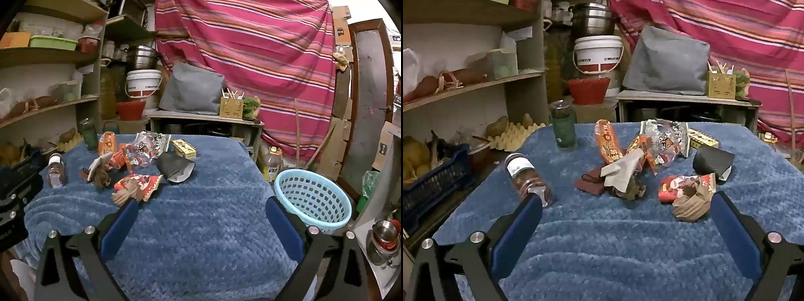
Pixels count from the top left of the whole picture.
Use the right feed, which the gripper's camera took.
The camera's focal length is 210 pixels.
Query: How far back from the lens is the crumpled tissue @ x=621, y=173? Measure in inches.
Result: It's about 12.5 inches away.
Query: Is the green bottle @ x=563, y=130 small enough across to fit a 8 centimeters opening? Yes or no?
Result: yes
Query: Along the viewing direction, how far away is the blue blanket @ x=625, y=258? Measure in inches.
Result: It's about 8.6 inches away.
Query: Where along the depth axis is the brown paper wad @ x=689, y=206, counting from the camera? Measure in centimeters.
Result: That's 26.6 centimeters.
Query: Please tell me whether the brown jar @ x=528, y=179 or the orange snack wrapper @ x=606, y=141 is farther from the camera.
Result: Looks like the orange snack wrapper.
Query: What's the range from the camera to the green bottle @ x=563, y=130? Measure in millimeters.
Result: The depth is 502 millimeters.
